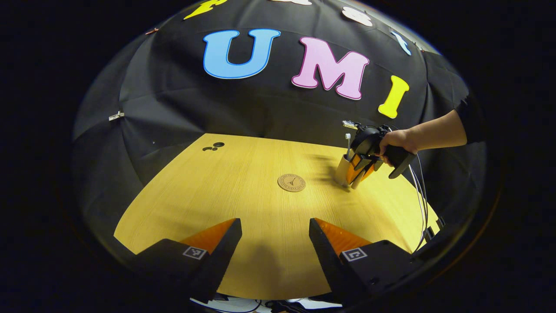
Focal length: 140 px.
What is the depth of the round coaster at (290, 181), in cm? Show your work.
True span ≈ 8.6 cm
Edge pixels: (278, 180), (305, 185)
Span in the image = √((305 - 278)² + (185 - 180)²) = 27 px
Depth = focal length × true span / span in the image = 140 × 8.6 / 27 = 44.6 cm
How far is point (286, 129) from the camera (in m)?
0.677
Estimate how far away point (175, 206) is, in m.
0.263
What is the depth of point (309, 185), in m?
0.423
